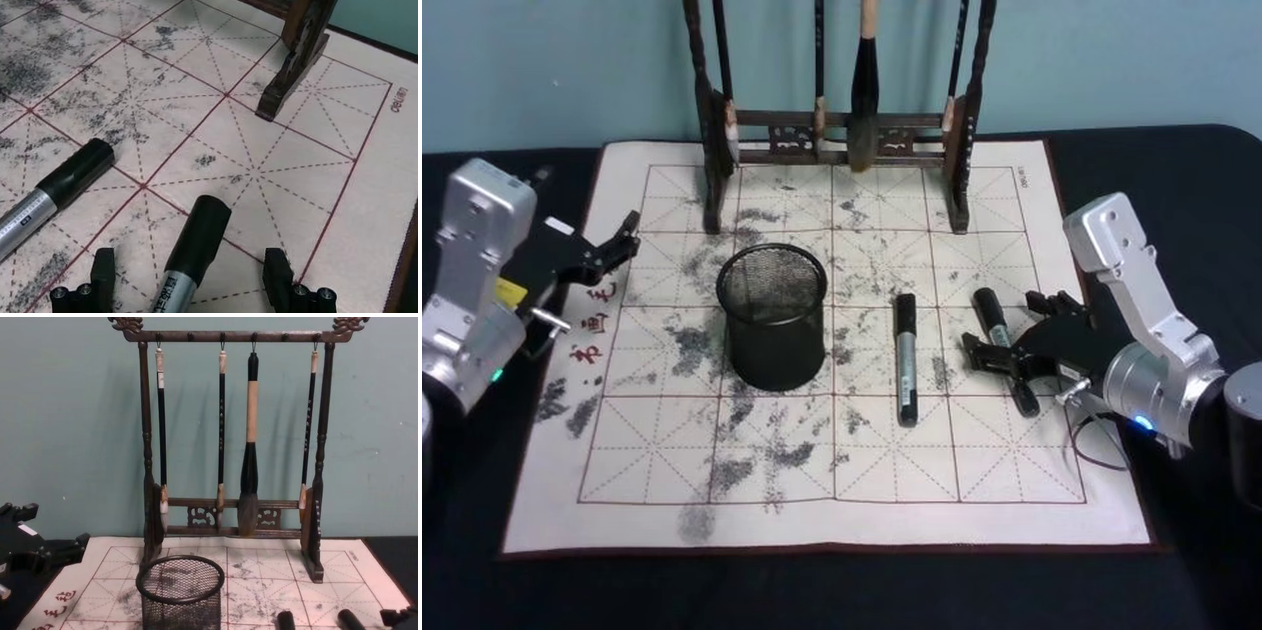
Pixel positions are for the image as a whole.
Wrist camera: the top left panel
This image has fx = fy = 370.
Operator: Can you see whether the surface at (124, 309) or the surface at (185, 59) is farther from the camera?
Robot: The surface at (185, 59).
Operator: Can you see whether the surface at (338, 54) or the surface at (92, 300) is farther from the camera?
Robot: The surface at (338, 54).
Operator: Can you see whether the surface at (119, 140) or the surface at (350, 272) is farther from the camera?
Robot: The surface at (119, 140).
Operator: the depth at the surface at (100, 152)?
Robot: Approximately 21.2 cm.
